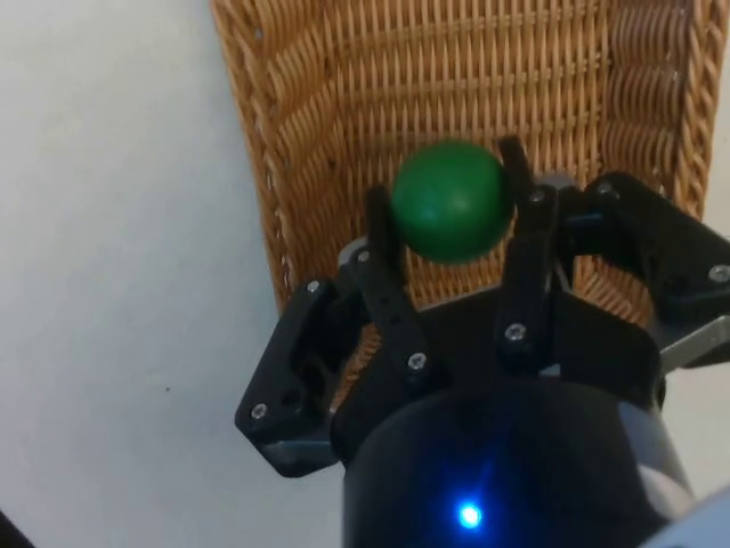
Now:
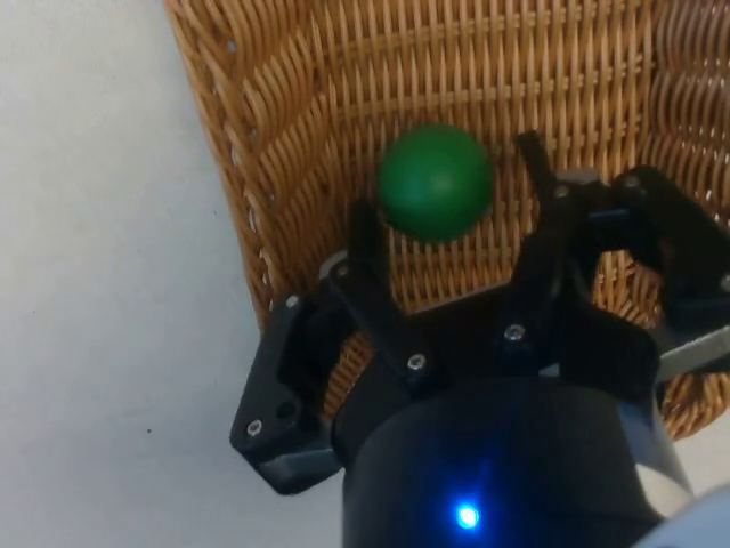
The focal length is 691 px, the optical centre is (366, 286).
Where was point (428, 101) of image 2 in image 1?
[420, 88]
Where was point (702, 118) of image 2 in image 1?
[647, 105]
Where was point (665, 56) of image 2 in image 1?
[618, 54]
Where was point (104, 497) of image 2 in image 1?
[123, 451]
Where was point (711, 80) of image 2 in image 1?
[653, 73]
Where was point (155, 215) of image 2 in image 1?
[184, 185]
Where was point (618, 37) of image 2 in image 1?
[580, 37]
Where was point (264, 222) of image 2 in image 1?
[279, 181]
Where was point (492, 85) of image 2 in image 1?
[474, 75]
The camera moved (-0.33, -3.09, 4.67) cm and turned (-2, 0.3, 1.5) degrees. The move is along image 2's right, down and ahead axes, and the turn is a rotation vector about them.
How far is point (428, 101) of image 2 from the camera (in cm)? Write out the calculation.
In image 1: (420, 88)
Lens distortion: small
Without the rotation = (420, 88) rotated by (2, -0.3, -1.5) degrees = (411, 60)
Parallax in y = 60 - 101 = -41 px
Pixels from centre = 60 - 286 = -226 px
Depth = (focal length * move down - pixels from centre * move ahead) / parallax = (691 * (-3.09) - (-226) * 4.67) / (-41) = (-2135.19 - (-1055.42)) / (-41) = -1079.77 / (-41) = 26.3 cm
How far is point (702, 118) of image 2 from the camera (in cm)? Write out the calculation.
In image 1: (647, 105)
Lens distortion: small
Without the rotation = (647, 105) rotated by (2, -0.3, -1.5) degrees = (640, 72)
Parallax in x = 640 - 702 = -62 px
Pixels from centre = 640 - 366 = 274 px
Depth = (focal length * move right - pixels from centre * move ahead) / parallax = (691 * (-0.33) - 274 * 4.67) / (-62) = (-228.03 - 1279.58) / (-62) = -1507.61 / (-62) = 24.3 cm
